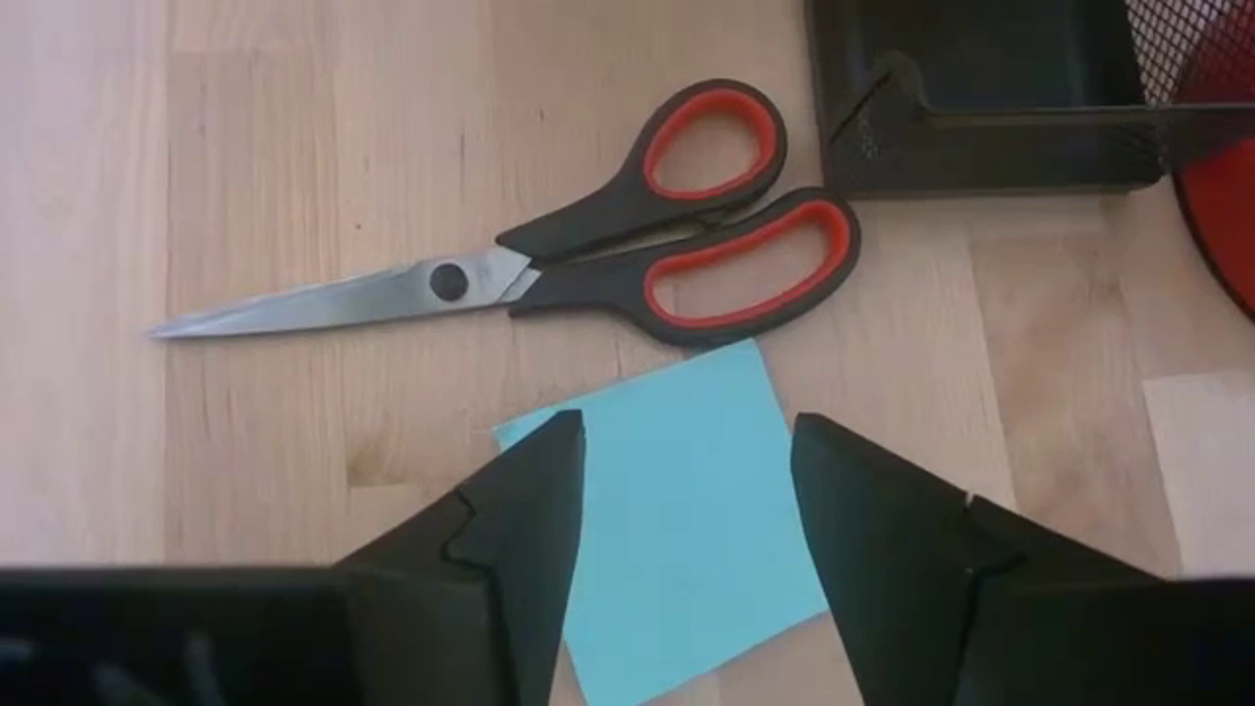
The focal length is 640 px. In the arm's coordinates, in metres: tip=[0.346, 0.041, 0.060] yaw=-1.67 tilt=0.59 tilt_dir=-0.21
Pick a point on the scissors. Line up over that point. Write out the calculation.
Scissors: pixel (569, 234)
Going straight down, the gripper lands at: (650, 472)
Error right in the image ≈ -0.022 m
Error up in the image ≈ 0.066 m
Image right, in the arm's axes = (cos(yaw), sin(yaw)) = (cos(-1.67), sin(-1.67)) = (-0.099, -0.995)
Image up, in the arm's axes = (-sin(yaw), cos(yaw)) = (0.995, -0.099)
Move = error right * image right + error up * image up = -0.022 * (-0.099, -0.995) + 0.066 * (0.995, -0.099) = (0.068, 0.015) m
New position = tip + move = (0.346, 0.041) + (0.068, 0.015) = (0.414, 0.056) m
Distance to move = sqrt(0.068^2 + 0.015^2) = 0.070 m
Lined up before the move (within 0.02 m)? 0.070 >= 0.02, so no
